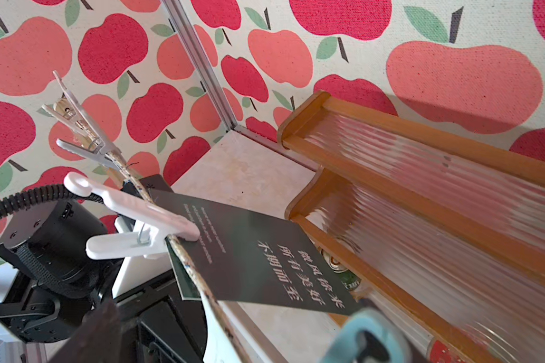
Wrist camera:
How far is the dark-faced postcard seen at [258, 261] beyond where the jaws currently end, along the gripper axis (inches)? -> It's 3.1 in.
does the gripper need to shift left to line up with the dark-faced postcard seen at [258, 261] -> no
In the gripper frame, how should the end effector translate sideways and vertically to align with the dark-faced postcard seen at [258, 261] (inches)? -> The gripper should go 0.6 in right and 2.4 in down.
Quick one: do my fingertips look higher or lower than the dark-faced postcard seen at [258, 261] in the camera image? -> The fingertips are lower in the camera image.
